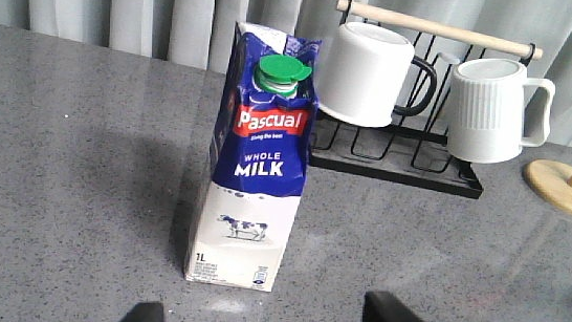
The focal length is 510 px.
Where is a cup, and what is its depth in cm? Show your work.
Location: (488, 85)
Opposite edges: (498, 162), (505, 59)
Apparent size = √((505 − 498)² + (162 − 59)²) = 103 px
Real size ≈ 11.4 cm
Distance = focal length × real size / apparent size = 510 × 11.4 / 103 = 56.4 cm
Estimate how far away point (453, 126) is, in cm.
61.0
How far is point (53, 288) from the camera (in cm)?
38.9
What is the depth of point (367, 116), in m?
0.555
